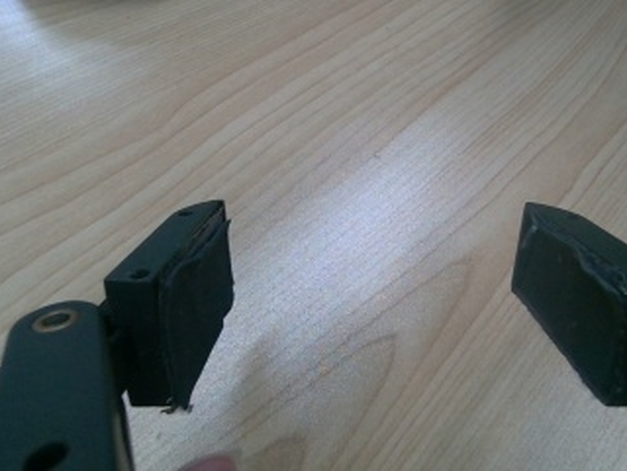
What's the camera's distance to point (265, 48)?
7.9 in
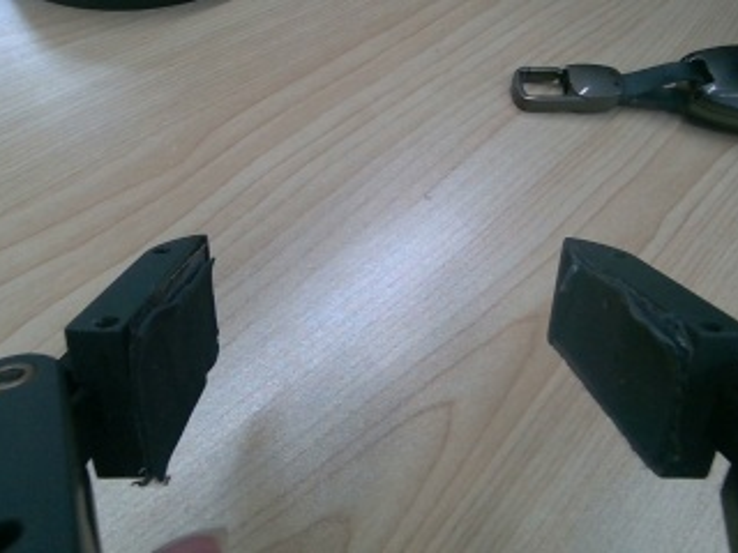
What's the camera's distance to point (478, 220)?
6.7 in
